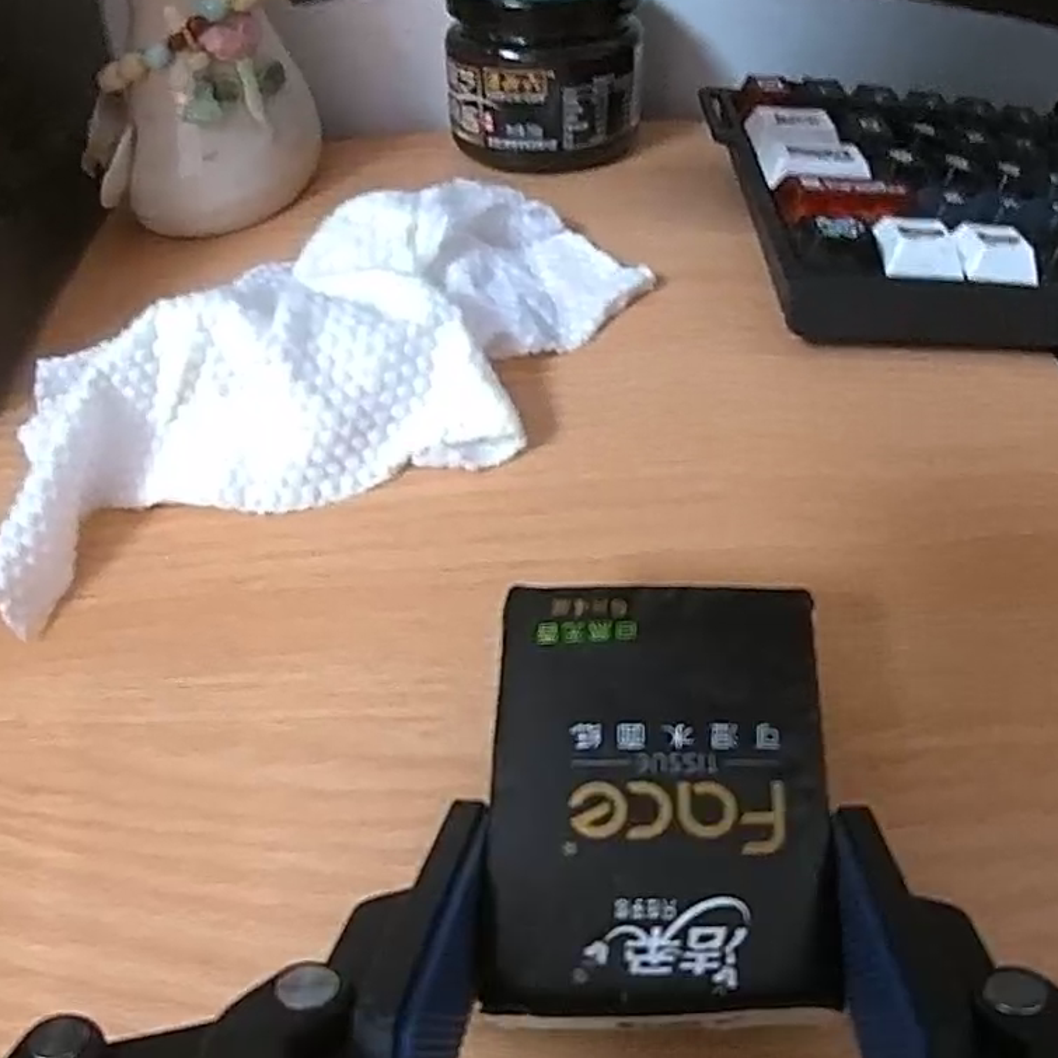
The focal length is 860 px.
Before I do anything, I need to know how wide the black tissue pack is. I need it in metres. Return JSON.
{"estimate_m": 0.045}
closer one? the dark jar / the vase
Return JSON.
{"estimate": "vase"}
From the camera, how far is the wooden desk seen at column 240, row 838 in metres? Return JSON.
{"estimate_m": 0.131}
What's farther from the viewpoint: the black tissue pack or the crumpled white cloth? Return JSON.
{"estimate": "crumpled white cloth"}
